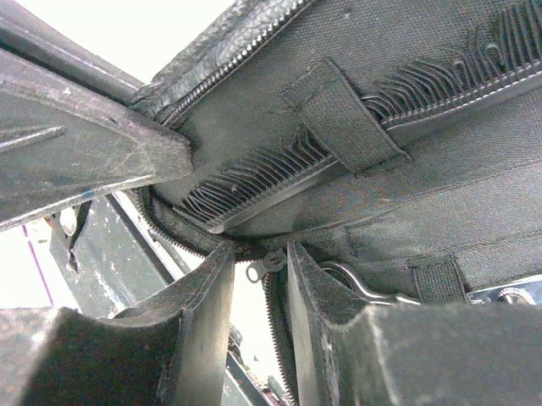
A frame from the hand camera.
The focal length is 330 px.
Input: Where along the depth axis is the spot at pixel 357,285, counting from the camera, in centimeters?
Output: Approx. 13.2 cm
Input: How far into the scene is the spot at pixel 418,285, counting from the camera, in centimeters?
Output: Approx. 12.3 cm
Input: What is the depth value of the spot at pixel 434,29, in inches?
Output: Approx. 3.0 in
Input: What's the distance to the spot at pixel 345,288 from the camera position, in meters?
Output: Approx. 0.089 m
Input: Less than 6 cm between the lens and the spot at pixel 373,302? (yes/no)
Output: No
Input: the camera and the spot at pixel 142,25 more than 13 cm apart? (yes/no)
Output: Yes
